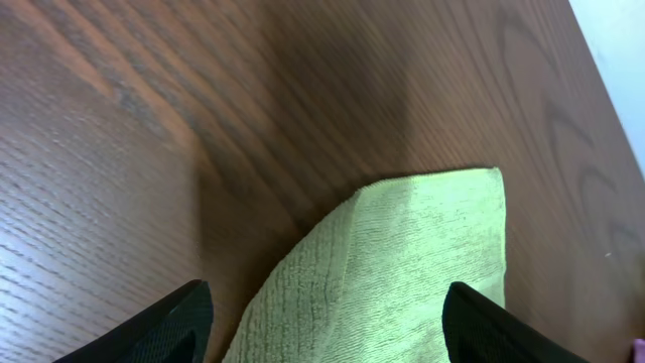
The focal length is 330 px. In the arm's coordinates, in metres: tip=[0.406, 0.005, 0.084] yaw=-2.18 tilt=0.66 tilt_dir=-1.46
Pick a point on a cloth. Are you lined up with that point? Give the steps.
Cloth: at (346, 306)
Where the gripper would land, going straight down: (234, 237)
Offset right in the picture ≈ 0.073 m
Offset up in the picture ≈ -0.052 m
Picture right, in the arm's axes = (cos(yaw), sin(yaw)) = (cos(-2.18), sin(-2.18)) = (-0.572, -0.820)
Picture up, in the arm's axes = (-sin(yaw), cos(yaw)) = (0.820, -0.572)
Move = offset right · picture right + offset up · picture up = 0.073 · (-0.572, -0.820) + (-0.052) · (0.820, -0.572) = (-0.084, -0.030) m
Target = tip + move = (0.406, 0.005) + (-0.084, -0.030) = (0.322, -0.025) m
Distance to move = √((-0.084)² + (-0.030)²) = 0.089 m
Lined up (within 0.02 m)? 0.089 ≥ 0.02, so no
